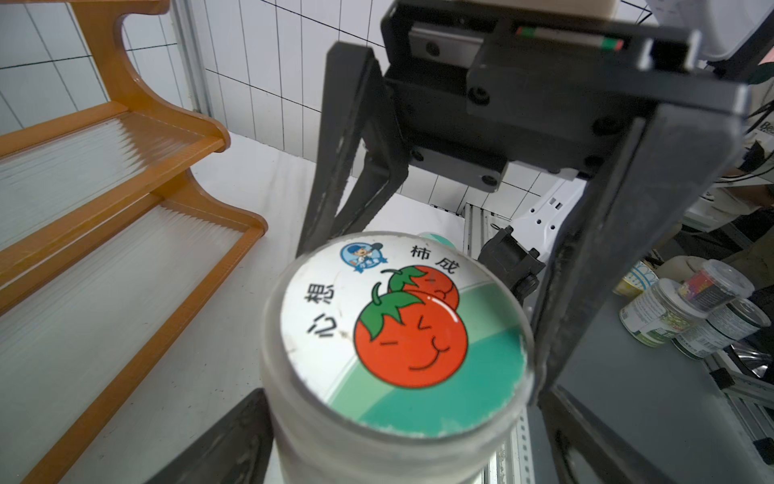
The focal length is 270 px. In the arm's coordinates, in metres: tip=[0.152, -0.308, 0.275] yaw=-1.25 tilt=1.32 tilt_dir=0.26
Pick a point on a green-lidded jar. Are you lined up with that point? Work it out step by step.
Green-lidded jar: pixel (396, 335)
Where the gripper would land if lowered vertically: (401, 396)
Gap right in the picture ≈ -0.009 m
Gap up in the picture ≈ 0.003 m
Picture right, in the arm's axes = (cos(yaw), sin(yaw)) = (cos(-1.25), sin(-1.25)) = (0.315, -0.949)
Picture up, in the arm's axes = (-sin(yaw), cos(yaw)) = (0.949, 0.315)
Move = gap right × picture right + gap up × picture up = -0.009 × (0.315, -0.949) + 0.003 × (0.949, 0.315) = (0.000, 0.009) m
Goal = tip + move = (0.152, -0.308) + (0.000, 0.009) = (0.152, -0.299) m
Length of the move = √(0.000² + 0.009²) = 0.009 m
Lined up (within 0.02 m)? 0.009 < 0.02, so yes
